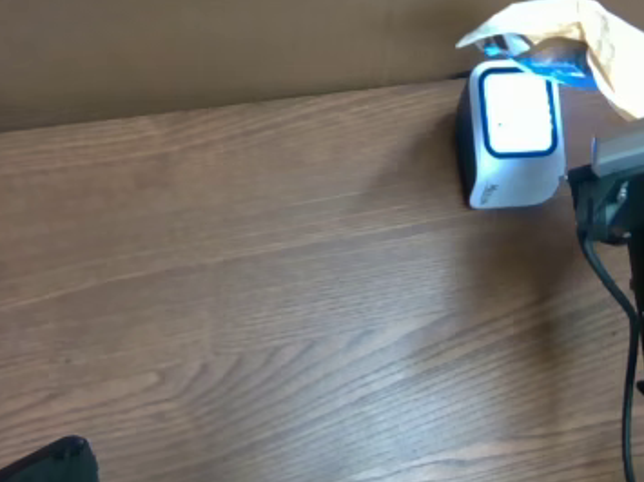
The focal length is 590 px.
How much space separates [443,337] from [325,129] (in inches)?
9.64

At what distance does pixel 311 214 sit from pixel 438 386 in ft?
0.665

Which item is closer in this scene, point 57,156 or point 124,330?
point 124,330

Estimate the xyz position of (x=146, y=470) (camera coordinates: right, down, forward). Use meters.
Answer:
(-0.139, 0.185, 0.489)

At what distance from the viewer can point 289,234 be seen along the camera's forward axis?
1.872 feet

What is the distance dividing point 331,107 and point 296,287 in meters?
0.200

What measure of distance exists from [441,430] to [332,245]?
197 mm

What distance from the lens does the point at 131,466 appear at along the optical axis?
19.28 inches

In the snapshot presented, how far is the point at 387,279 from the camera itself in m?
0.554

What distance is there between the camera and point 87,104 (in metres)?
0.601

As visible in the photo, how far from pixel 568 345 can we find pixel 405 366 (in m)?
0.160

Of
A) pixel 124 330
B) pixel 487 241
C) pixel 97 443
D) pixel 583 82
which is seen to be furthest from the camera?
pixel 487 241

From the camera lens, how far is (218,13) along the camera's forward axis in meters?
0.522

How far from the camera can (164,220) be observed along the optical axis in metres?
0.573

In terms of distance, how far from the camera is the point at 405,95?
0.635 metres

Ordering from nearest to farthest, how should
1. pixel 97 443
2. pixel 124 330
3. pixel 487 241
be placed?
pixel 97 443 → pixel 124 330 → pixel 487 241

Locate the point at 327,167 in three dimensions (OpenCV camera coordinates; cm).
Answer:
(0.8, -7.3, 59.9)

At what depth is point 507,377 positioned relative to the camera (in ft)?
1.707

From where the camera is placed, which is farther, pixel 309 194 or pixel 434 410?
pixel 309 194

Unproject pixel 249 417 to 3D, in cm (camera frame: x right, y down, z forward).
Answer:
(-5.9, 15.0, 50.5)

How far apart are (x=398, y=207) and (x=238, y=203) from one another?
15.4cm

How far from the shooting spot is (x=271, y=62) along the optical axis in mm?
587
